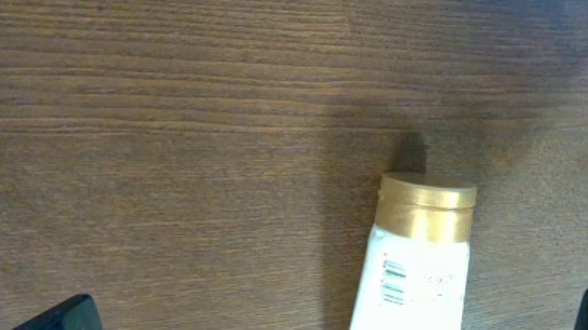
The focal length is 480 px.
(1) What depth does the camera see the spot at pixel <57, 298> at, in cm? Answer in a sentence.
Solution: In this image, the depth of the spot at pixel <57, 298> is roughly 24.3 cm.
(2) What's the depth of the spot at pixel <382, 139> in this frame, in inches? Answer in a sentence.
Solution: Relative to the camera, the spot at pixel <382, 139> sits at a depth of 10.3 in.
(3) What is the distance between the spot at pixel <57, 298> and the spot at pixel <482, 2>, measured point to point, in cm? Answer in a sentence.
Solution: The spot at pixel <57, 298> and the spot at pixel <482, 2> sit about 27.0 cm from each other.
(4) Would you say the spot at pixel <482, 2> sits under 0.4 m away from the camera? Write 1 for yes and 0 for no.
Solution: 1
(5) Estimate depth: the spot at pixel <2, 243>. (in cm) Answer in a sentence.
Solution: The spot at pixel <2, 243> sits 23.7 cm from the camera.
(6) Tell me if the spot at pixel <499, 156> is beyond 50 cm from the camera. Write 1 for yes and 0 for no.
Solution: 0
